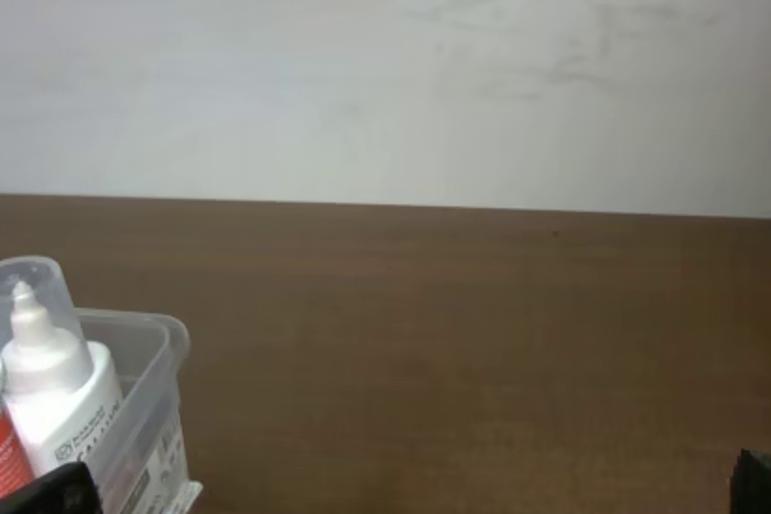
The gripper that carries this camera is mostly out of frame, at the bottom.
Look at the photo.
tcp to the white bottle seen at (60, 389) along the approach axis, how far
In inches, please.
About 4.2 inches.
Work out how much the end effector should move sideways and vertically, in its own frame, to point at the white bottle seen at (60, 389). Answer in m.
Left 0.118 meters / down 0.056 meters.
